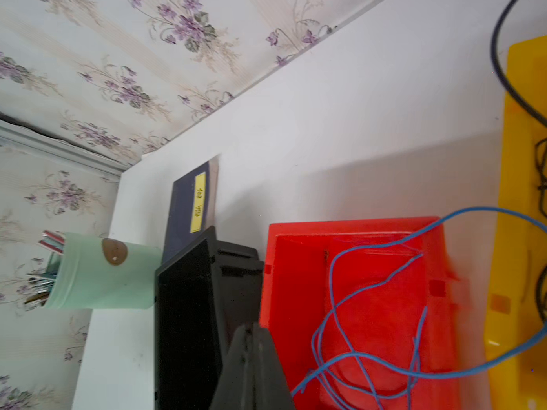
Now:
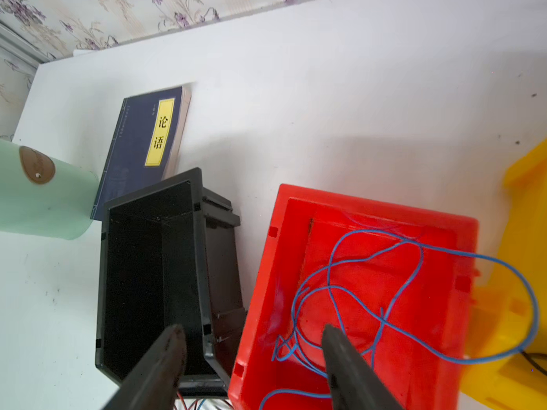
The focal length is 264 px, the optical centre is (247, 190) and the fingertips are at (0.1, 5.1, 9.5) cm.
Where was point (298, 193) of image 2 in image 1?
[285, 229]
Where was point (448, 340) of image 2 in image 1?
[434, 354]
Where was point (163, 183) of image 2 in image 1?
[191, 244]
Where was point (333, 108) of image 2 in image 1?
[328, 142]
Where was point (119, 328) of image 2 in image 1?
[173, 380]
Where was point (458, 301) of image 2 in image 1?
[435, 308]
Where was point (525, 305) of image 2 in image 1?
[509, 300]
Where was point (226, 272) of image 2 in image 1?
[253, 314]
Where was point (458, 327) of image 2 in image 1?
[441, 337]
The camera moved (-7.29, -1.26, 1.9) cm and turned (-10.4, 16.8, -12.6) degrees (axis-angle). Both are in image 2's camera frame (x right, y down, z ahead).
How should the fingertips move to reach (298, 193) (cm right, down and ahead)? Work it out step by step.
Same point in image 1: (285, 229)
Lens distortion: small
Without the rotation = (285, 229) rotated by (10.4, -16.8, 12.6) degrees = (203, 180)
Disparity in x = 203 - 298 = -95 px
Pixels from centre = 203 - 247 = -44 px
Depth = (focal length * move right - pixels from centre * move ahead) / disparity = (264 * (-7.29) - (-44) * 1.9) / (-95) = (-1924.56 - (-83.6)) / (-95) = -1840.96 / (-95) = 19.4 cm
Right of the camera = (x - centre x) * depth / focal length = (298 - 247) * 19.4 / 264 = 3.7 cm
Down from the camera = (y - centre y) * depth / focal length = (193 - 190) * 19.4 / 264 = 0.2 cm
Offset = (right, down, depth) - fingertips = (3.7, 0.2, 19.4) - (0.1, 5.1, 9.5) = (3.6, -4.9, 9.9) cm
Would the fingertips close on that exact spot? no
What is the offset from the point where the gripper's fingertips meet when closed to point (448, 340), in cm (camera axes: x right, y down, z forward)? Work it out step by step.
Same point in image 1: (434, 354)
Lens distortion: small
Without the rotation = (434, 354) rotated by (10.4, -16.8, 12.6) degrees = (299, 300)
Disparity in x = 299 - 448 = -149 px
Pixels from centre = 299 - 247 = 52 px
Depth = (focal length * move right - pixels from centre * move ahead) / disparity = (264 * (-7.29) - 52 * 1.9) / (-149) = (-1924.56 - 98.8) / (-149) = -2023.36 / (-149) = 13.6 cm
Right of the camera ≈ 10.4 cm
Down from the camera ≈ 7.2 cm
Offset = (right, down, depth) - fingertips = (10.4, 7.2, 13.6) - (0.1, 5.1, 9.5) = (10.3, 2.1, 4.1) cm
Would the fingertips close on that exact spot? no
